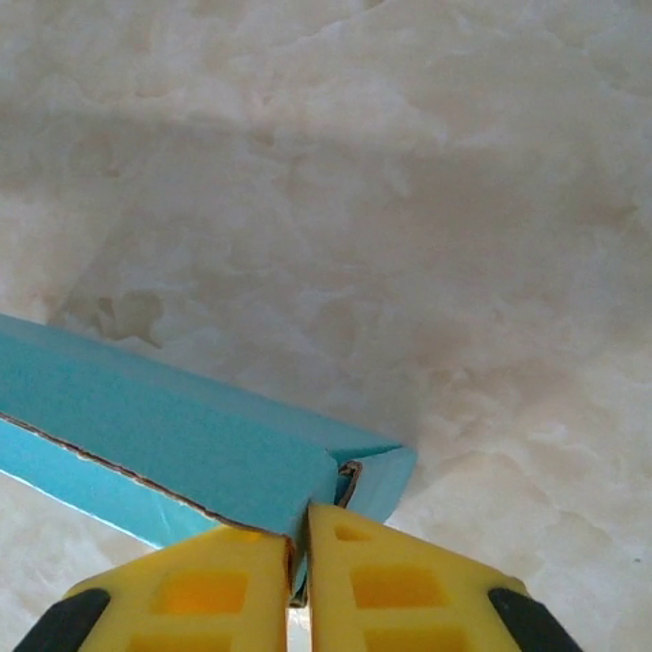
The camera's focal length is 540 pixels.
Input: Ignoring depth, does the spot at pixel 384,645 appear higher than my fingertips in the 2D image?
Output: nope
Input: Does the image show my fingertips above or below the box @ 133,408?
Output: below
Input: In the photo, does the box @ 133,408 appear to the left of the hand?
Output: yep
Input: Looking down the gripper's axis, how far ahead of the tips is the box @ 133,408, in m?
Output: 0.022 m
